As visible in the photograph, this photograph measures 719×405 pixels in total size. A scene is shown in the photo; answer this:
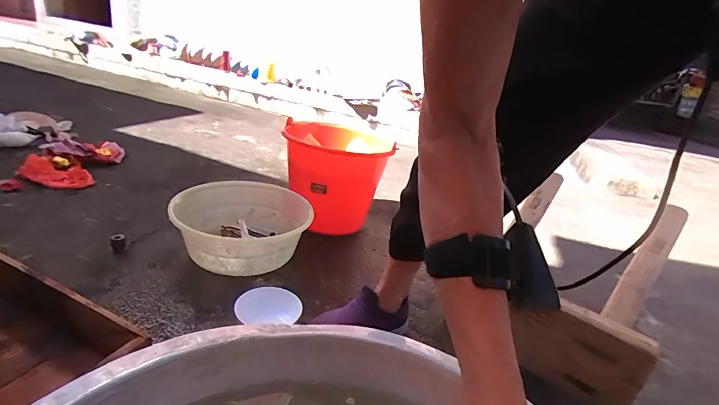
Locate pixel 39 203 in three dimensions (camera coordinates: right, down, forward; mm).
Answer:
(-872, 2, 1017)

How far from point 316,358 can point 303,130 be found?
79.0 centimetres

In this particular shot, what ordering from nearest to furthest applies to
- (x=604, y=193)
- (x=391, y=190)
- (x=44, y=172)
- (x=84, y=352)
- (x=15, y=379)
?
1. (x=15, y=379)
2. (x=84, y=352)
3. (x=44, y=172)
4. (x=391, y=190)
5. (x=604, y=193)

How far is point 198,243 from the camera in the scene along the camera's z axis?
0.779m

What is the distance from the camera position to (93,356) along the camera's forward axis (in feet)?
1.921

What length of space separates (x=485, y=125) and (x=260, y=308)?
531 mm

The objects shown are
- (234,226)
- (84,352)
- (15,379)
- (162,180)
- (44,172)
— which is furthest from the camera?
(162,180)

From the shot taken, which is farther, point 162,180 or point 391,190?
point 391,190

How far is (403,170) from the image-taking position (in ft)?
5.815

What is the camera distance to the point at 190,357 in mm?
392

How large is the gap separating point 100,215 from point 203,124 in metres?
1.329

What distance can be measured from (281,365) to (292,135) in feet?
2.491

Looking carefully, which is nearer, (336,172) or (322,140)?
(336,172)

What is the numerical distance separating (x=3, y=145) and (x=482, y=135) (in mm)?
1728

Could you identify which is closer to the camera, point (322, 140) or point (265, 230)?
point (265, 230)

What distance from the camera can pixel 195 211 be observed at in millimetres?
955

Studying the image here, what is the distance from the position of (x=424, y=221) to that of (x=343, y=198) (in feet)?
2.426

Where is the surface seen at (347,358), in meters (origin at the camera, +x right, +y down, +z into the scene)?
(-0.014, 0.189, 0.453)

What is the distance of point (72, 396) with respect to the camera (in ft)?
1.065

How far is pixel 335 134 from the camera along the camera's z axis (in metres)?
1.191

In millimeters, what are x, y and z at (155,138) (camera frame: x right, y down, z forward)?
(-971, -304, 1775)

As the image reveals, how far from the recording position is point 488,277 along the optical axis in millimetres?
259

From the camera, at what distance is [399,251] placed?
1.974 feet
